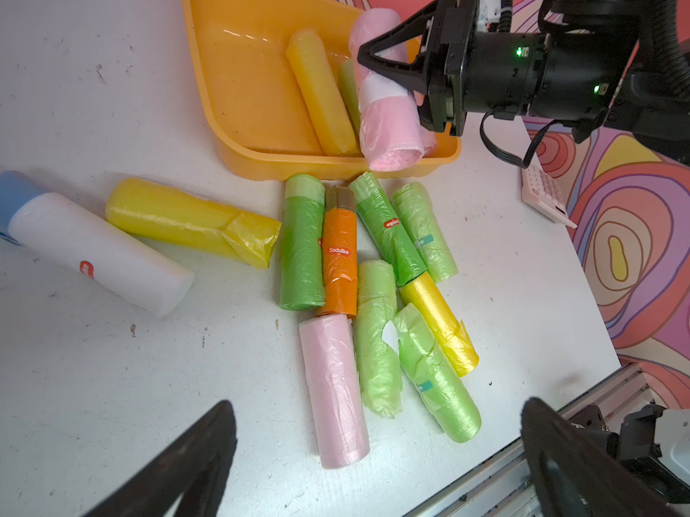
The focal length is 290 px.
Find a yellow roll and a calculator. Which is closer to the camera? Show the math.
Yellow roll: pixel (319, 94), depth ~ 38.5 cm
Calculator: pixel (545, 197), depth ~ 60.2 cm
Comparison: 38.5 < 60.2
Answer: yellow roll
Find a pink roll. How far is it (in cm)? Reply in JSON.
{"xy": [388, 129], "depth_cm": 25.0}
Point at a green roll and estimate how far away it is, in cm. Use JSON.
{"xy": [346, 89], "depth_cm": 41.8}
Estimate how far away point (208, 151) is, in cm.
33.5
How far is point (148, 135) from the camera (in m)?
0.31
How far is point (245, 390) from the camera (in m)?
0.28
